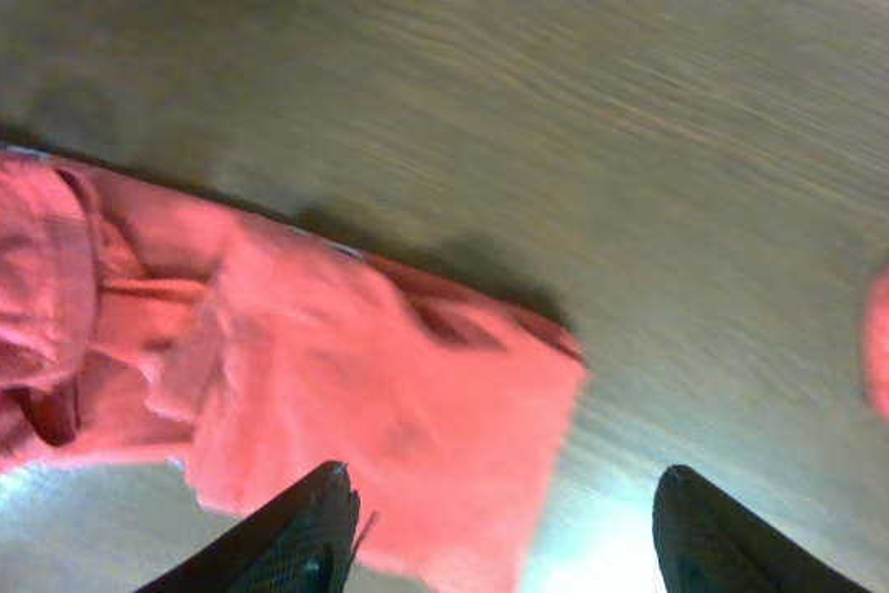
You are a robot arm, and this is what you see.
Seen from the wrist camera, the red cloth at [228, 346] is offset from the fingertips by 0.135 m to the left.
To be level with the red cloth at [228, 346], the gripper must still advance 0.153 m.
